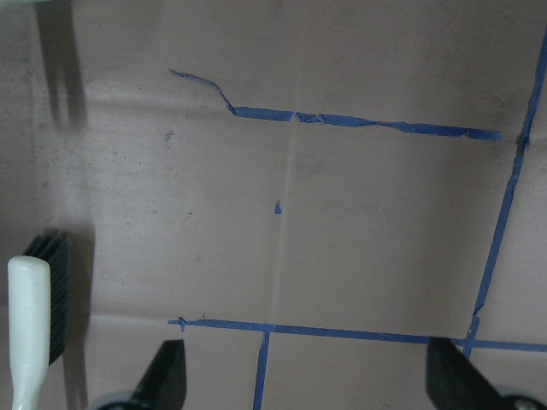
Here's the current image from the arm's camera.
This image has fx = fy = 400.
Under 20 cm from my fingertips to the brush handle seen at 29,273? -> No.
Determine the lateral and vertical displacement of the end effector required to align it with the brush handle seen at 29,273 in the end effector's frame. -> Left: 24.5 cm; down: 3.1 cm.
